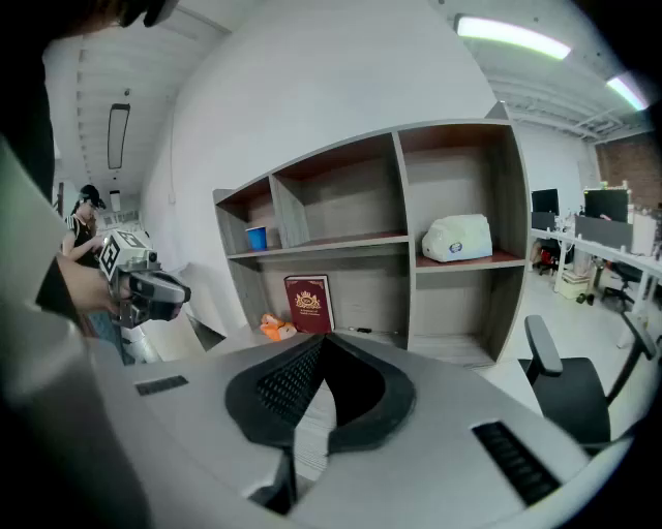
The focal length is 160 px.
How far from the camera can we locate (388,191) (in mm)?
389

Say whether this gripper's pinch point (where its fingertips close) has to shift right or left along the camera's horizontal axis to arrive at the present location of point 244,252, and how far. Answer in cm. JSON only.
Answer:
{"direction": "left", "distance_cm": 30.1}

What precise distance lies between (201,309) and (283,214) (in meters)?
1.601

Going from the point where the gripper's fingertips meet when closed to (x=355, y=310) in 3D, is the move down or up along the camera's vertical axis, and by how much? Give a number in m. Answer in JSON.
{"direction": "down", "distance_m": 0.124}

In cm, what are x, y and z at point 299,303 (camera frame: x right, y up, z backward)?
(-10.4, -15.5, -54.6)

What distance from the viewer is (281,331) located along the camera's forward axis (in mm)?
526

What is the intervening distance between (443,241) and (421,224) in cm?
11.5

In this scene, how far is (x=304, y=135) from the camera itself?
427mm

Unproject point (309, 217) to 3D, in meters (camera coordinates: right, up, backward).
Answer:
(-0.062, 0.143, -0.508)

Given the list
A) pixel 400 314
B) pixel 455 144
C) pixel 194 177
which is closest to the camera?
pixel 455 144

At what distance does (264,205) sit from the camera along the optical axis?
1.881 feet

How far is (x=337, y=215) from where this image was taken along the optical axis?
0.467 m

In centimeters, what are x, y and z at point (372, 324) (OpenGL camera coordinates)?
(15.7, -22.9, -51.7)

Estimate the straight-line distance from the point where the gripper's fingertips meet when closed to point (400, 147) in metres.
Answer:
0.329

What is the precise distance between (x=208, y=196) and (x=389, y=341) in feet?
3.723

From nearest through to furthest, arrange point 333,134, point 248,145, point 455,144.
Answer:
point 455,144 → point 333,134 → point 248,145

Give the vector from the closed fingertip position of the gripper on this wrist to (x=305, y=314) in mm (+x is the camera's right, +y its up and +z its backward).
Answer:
(-76, -146, -444)

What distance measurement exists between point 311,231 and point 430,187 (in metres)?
0.378

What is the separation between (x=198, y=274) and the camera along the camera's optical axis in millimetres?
1079

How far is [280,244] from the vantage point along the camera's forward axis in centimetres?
58.9

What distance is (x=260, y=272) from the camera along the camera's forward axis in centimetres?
68.1

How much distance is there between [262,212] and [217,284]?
2.309ft

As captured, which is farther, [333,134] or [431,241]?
[333,134]

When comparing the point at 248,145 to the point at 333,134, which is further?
the point at 248,145

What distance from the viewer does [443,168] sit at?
0.311 m

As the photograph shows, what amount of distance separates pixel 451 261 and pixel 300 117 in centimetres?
61.3
